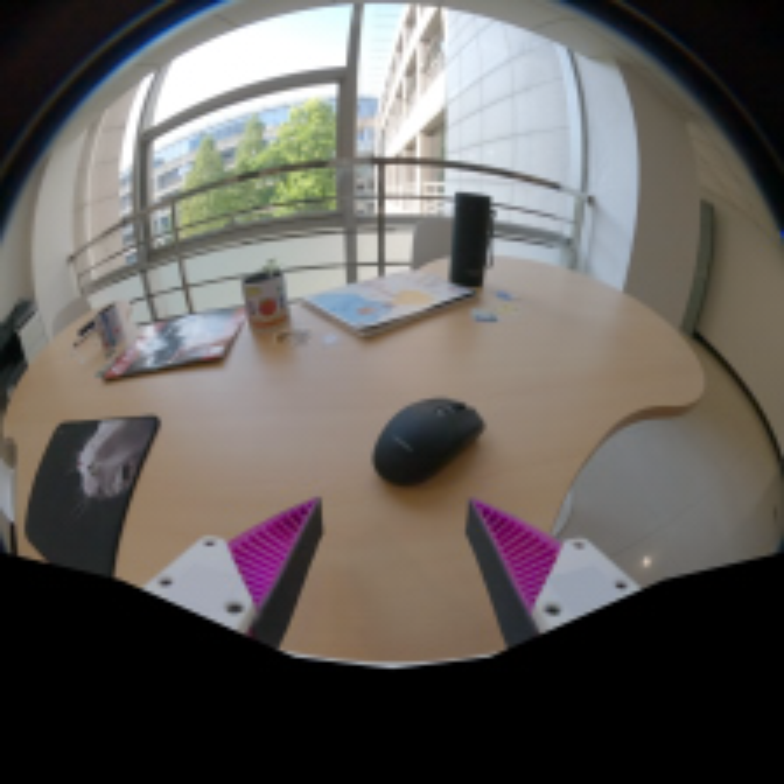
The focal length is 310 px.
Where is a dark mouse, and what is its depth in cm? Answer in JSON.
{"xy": [421, 439], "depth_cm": 23.4}
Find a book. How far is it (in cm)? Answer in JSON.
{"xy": [372, 306], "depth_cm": 49.5}
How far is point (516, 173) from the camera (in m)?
1.332
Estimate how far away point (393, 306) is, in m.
0.495
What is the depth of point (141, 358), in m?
0.388
